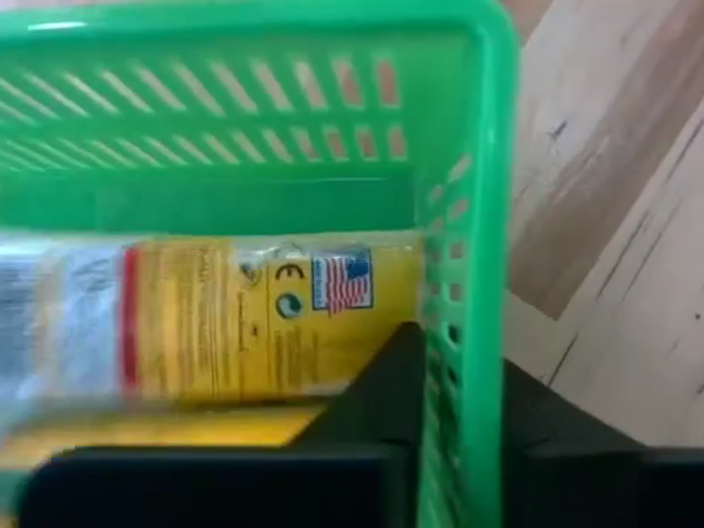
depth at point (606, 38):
113 mm
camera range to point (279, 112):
93 mm
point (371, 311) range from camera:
109 mm
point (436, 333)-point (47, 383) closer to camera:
Point (436, 333)
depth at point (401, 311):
109 mm
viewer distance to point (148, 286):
113 mm
